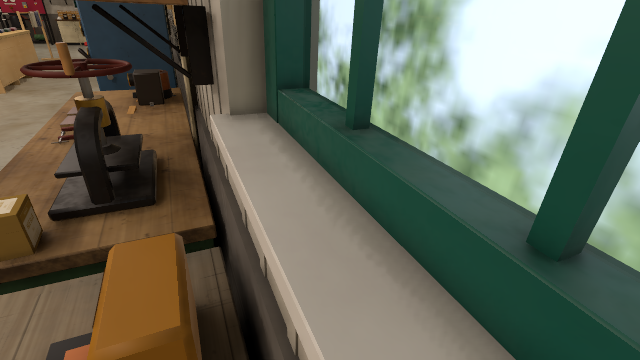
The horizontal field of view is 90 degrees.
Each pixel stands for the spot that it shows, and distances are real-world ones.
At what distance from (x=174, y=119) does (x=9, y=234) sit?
117.1 centimetres

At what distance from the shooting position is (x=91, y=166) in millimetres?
920

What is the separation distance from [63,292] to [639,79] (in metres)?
0.966

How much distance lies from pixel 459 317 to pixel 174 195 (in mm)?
1051

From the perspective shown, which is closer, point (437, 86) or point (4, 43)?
point (437, 86)

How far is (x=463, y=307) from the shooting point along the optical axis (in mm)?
257

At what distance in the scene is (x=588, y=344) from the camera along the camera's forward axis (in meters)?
0.175

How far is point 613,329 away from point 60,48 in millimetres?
1130

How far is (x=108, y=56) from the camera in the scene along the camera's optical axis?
8.301ft

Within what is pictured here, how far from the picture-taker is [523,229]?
23.7 cm

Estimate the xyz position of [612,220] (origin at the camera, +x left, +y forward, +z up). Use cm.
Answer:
(-46.1, 51.0, -6.4)

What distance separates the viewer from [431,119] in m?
0.841

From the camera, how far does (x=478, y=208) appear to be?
0.261m

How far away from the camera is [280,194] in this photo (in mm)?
403

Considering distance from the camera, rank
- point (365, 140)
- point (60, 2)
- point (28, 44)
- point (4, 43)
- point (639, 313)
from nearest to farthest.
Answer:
point (639, 313) < point (365, 140) < point (4, 43) < point (28, 44) < point (60, 2)

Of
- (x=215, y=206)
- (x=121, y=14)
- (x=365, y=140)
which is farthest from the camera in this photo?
(x=121, y=14)

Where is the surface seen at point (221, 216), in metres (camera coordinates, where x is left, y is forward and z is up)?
(0.333, 1.091, -0.123)

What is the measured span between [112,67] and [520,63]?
3.615 ft

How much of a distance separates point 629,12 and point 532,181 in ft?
1.759

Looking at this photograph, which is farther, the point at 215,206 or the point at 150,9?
the point at 150,9

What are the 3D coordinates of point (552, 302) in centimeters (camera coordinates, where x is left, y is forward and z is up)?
(-13.6, 18.9, -7.2)

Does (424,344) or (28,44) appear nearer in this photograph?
(424,344)

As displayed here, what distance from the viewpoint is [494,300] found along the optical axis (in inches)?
8.96
